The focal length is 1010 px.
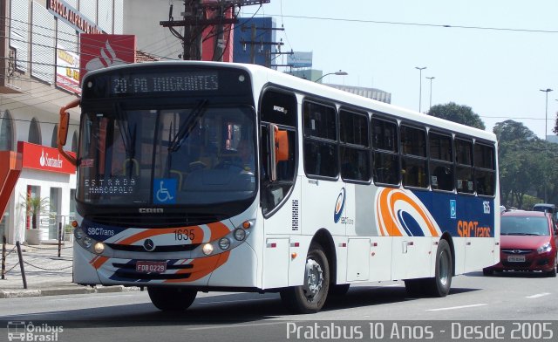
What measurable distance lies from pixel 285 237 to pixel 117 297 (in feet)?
23.7

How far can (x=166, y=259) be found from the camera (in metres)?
12.7

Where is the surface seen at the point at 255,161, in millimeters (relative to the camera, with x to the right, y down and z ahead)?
(-290, -115, 12719)

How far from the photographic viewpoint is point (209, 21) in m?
30.2

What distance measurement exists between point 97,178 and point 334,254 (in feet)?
12.4

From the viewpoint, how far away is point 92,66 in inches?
1522

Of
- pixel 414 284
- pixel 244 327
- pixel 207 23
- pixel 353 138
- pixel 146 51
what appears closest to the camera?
pixel 244 327

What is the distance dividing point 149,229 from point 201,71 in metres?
2.16

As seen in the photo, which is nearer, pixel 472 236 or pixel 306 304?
pixel 306 304

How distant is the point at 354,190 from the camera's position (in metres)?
15.7

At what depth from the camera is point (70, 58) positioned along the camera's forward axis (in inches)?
1756

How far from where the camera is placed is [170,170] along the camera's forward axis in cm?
1278

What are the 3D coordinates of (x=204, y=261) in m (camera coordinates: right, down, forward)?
(-0.93, 1.12, 12.61)

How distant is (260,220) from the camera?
503 inches

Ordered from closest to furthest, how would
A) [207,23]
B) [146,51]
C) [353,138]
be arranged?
[353,138], [207,23], [146,51]

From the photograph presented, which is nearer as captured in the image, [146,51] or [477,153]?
[477,153]

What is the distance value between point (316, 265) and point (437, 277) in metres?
5.42

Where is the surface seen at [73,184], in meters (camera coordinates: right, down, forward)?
(-9.97, 0.66, 49.12)

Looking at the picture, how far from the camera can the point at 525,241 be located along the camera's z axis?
91.0 feet

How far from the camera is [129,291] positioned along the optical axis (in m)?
22.8

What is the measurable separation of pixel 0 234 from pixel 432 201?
2605cm

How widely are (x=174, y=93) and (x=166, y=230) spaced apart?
1798 mm

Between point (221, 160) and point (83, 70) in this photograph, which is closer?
point (221, 160)
